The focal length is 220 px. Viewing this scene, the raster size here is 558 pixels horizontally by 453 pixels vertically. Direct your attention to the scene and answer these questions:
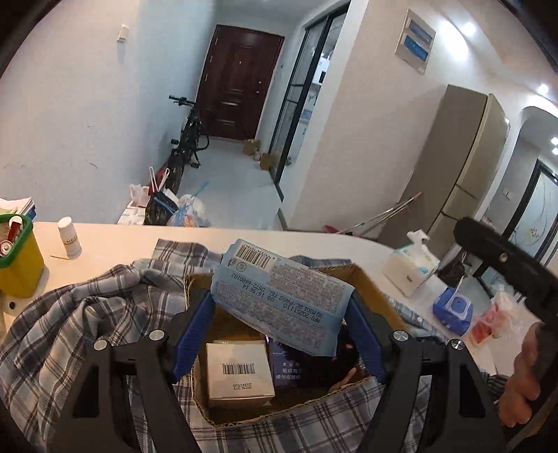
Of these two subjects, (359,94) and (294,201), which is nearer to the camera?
(359,94)

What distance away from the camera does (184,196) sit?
4.509 feet

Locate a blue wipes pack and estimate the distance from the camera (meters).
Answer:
[453, 309], 0.343 meters

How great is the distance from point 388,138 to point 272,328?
1.673 m

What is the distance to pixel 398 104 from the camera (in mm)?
1163

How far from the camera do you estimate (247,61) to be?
272.5 centimetres

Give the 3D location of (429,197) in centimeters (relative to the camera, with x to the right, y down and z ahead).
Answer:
(120.2, -30.6, 138.9)

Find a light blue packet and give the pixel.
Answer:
(279, 297)

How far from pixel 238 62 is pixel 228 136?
56.06 inches

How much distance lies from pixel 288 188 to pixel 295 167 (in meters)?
0.201

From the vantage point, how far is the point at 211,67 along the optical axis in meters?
2.664

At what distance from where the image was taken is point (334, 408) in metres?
0.184

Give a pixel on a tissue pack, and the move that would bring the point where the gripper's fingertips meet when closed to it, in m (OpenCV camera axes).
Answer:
[410, 268], offset (0.267, 0.032, 0.243)

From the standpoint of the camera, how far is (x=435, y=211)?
1333 millimetres

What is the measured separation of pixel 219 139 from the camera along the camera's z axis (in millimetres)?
3482

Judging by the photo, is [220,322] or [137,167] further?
[137,167]

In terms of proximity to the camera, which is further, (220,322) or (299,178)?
(299,178)

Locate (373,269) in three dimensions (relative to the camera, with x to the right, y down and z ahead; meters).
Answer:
(0.208, 0.076, 0.434)

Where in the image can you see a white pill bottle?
[69,237]

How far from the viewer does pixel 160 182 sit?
1275 mm

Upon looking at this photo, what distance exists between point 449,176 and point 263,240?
1.596 m

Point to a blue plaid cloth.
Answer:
(87, 313)

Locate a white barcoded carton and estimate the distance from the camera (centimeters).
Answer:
[239, 373], 13.9 centimeters
